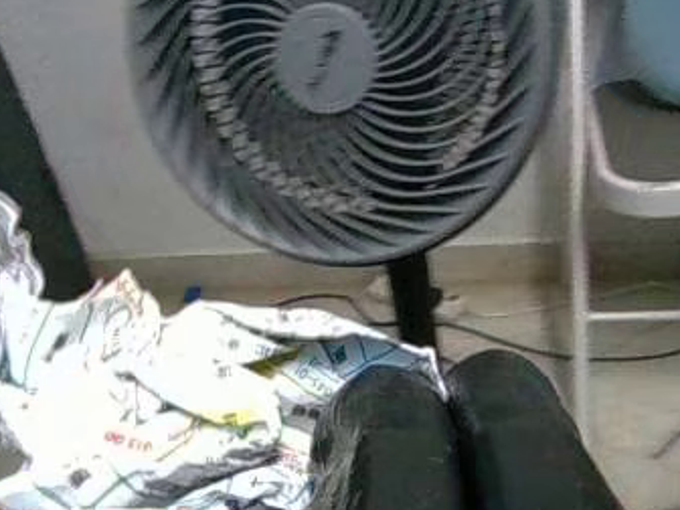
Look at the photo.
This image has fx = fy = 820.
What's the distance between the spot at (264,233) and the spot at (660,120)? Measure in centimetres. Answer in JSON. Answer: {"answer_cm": 63}
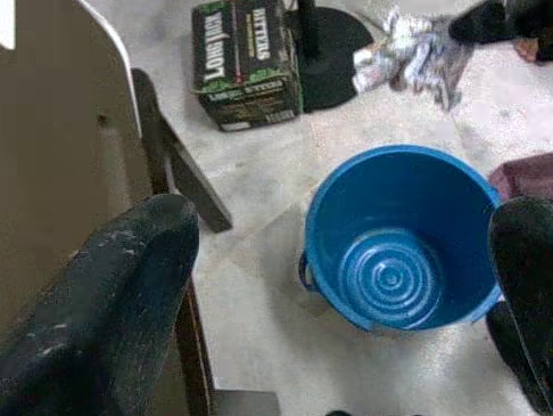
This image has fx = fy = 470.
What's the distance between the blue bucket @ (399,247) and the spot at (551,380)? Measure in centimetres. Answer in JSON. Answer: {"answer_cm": 76}
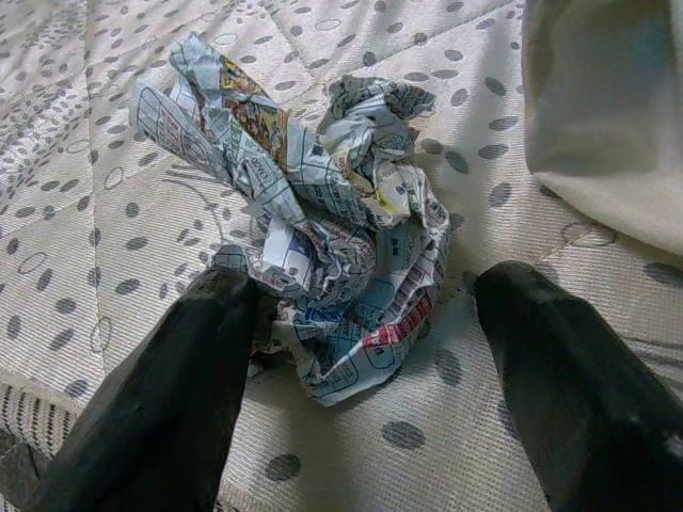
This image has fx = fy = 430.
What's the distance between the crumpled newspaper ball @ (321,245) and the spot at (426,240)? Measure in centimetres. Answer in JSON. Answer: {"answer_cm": 3}
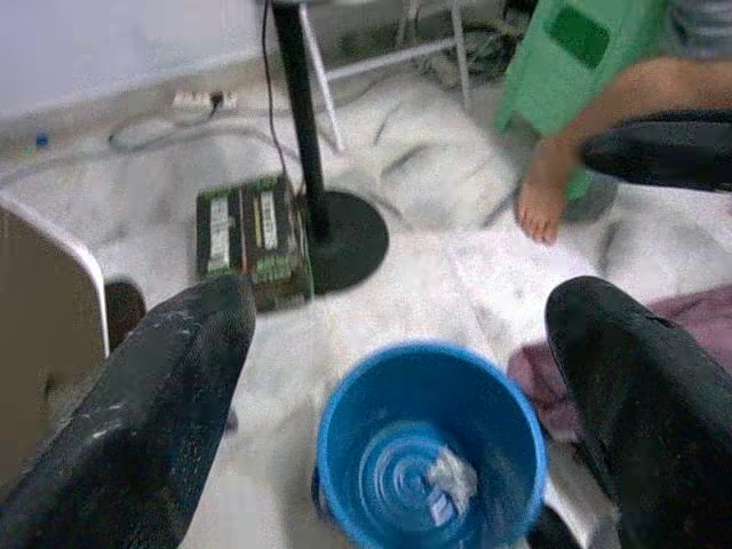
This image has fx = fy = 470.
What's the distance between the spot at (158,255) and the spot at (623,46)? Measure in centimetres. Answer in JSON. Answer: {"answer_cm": 99}
